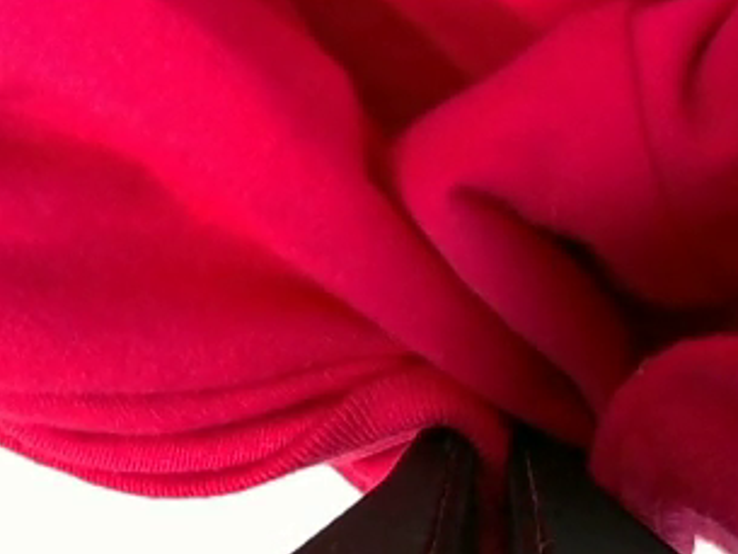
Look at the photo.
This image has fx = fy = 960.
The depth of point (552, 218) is 114 mm.
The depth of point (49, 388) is 126 mm.
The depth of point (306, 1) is 125 mm.
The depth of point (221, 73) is 112 mm.
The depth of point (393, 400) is 126 mm.
